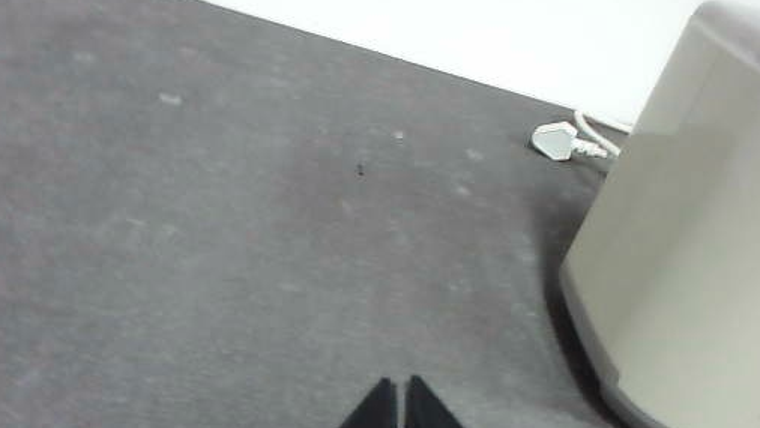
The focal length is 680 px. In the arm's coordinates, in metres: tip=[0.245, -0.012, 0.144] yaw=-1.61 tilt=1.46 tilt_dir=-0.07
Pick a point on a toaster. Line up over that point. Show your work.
Toaster: at (727, 248)
Where the gripper would land: below the picture
Error right in the picture ~ 0.138 m
Error up in the picture ~ 0.145 m
Picture right, in the arm's axes = (cos(yaw), sin(yaw)) = (cos(-1.61), sin(-1.61)) = (-0.039, -0.999)
Picture up, in the arm's axes = (-sin(yaw), cos(yaw)) = (0.999, -0.039)
Move = error right * picture right + error up * picture up = 0.138 * (-0.039, -0.999) + 0.145 * (0.999, -0.039) = (0.139, -0.144) m
New position = tip + move = (0.245, -0.012) + (0.139, -0.144) = (0.384, -0.156) m
Length of the move = sqrt(0.139**2 + (-0.144)**2) = 0.200 m
Lined up before moving (within 0.02 m)? 0.200 >= 0.02, so no
